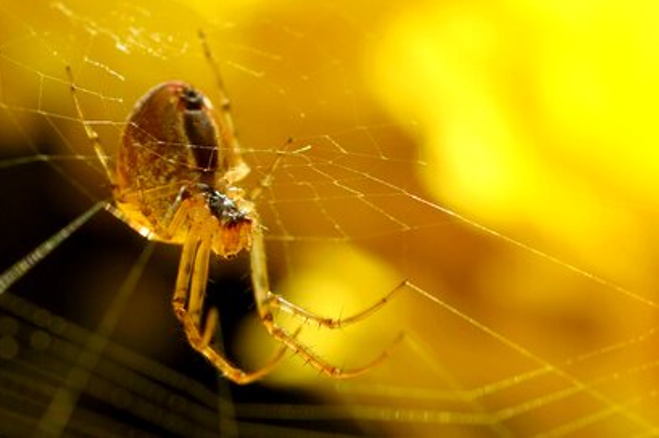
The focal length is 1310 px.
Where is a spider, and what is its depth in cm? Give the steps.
Position in the image: (202, 211)
Edges: (70, 70), (331, 376)
Size in pixels = sqrt((331 - 70)^2 + (376 - 70)^2) = 402 px
Actual size ≈ 1.9 cm
Depth = focal length * actual size / size in pixels = 1310 * 1.9 / 402 = 6.2 cm
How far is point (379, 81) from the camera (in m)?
0.072
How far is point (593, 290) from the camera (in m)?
0.070
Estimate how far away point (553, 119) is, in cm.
7.1
